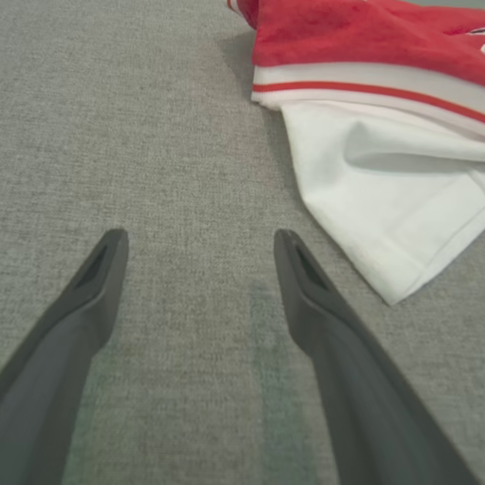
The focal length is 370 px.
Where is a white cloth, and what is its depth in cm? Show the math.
Pixel: (408, 182)
Endpoints: (342, 102), (468, 244)
Apparent size = sqrt((468 - 342)^2 + (244 - 102)^2) = 190 px
Actual size: about 7.2 cm
Depth = focal length * actual size / apparent size = 370 * 7.2 / 190 = 14.0 cm
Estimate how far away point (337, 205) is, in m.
0.14
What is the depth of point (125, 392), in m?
0.10
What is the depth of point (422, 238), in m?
0.13
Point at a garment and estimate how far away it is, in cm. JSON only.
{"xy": [438, 99], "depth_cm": 14.7}
